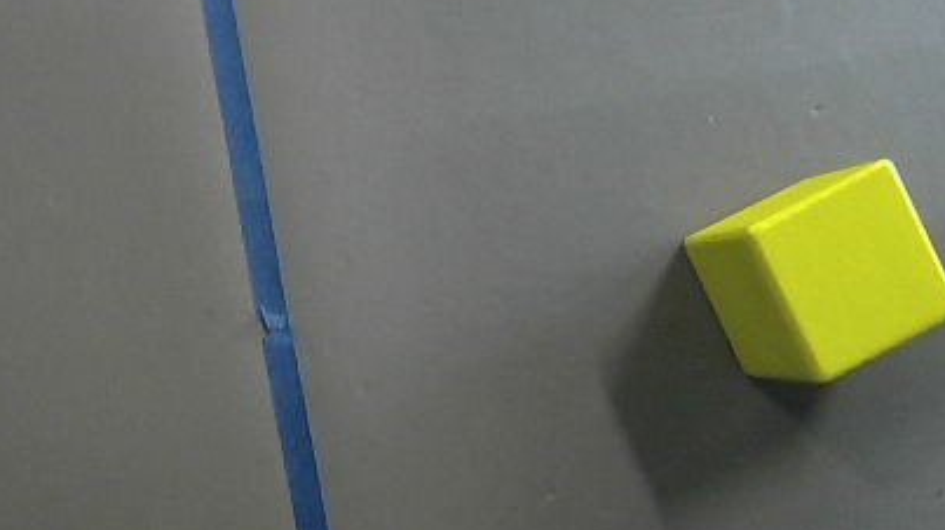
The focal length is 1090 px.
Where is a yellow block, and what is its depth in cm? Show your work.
Location: (824, 273)
Edge pixels: (722, 327), (922, 228)
Span in pixels = √((922 - 722)² + (327 - 228)²) = 223 px
Actual span ≈ 6.4 cm
Depth = focal length × actual span / span in pixels = 1090 × 6.4 / 223 = 31.3 cm
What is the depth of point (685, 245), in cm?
35.5
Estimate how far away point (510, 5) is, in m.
0.356
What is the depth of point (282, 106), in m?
0.347
